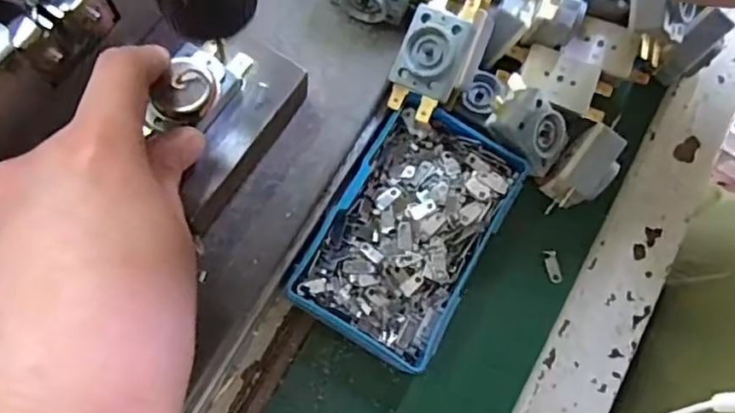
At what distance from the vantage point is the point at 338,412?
28.0cm

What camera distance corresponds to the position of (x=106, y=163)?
16.9 cm

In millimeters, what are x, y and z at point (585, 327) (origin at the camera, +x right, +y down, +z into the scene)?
(106, 59, 301)

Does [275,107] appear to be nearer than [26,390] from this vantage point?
No

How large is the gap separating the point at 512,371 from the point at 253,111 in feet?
0.566

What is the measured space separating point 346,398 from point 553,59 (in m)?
0.198

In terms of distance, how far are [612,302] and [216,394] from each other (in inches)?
7.77

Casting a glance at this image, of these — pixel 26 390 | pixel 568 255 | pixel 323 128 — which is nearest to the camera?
pixel 26 390

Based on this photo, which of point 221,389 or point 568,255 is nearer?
point 221,389

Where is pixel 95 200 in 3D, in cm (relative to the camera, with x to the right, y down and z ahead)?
(-7.4, -0.1, 15.9)

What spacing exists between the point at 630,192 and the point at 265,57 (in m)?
0.202

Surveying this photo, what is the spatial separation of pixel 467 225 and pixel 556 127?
66mm

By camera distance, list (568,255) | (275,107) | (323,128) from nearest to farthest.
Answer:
(275,107), (323,128), (568,255)

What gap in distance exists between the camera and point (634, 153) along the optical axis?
0.325m

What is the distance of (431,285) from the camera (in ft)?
0.939

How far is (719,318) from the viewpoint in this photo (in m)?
0.288

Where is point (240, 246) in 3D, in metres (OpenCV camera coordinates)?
(-0.055, 0.017, 0.260)

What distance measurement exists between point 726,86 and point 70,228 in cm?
34.4

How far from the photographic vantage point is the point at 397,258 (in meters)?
0.287

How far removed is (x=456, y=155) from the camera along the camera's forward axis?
0.299 metres

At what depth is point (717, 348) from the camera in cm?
28.0

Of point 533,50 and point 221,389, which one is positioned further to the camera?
point 533,50

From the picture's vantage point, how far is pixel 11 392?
13.2 centimetres
